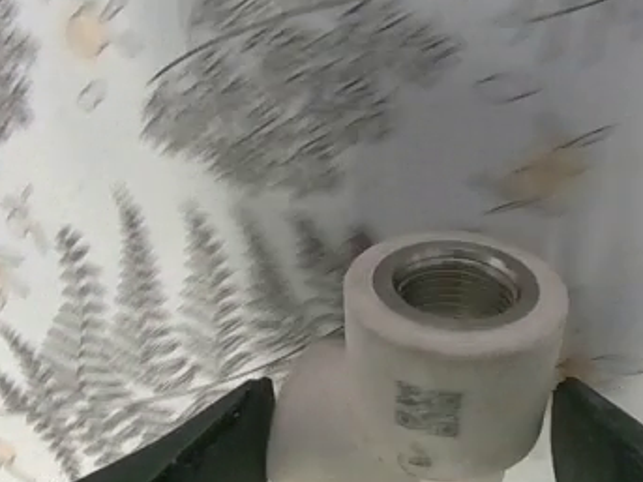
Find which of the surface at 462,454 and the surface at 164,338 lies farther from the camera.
surface at 164,338

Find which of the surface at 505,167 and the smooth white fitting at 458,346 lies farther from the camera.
surface at 505,167

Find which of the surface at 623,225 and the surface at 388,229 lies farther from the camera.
surface at 388,229

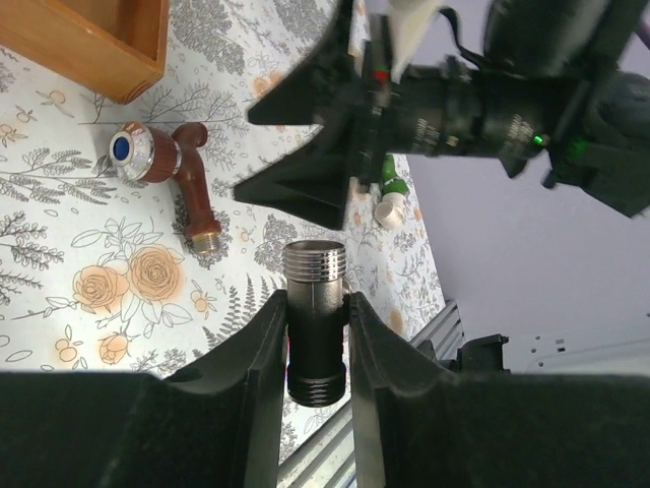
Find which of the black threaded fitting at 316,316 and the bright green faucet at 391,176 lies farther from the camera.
bright green faucet

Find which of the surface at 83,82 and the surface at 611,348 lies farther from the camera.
surface at 611,348

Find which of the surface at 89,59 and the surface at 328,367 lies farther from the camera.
surface at 89,59

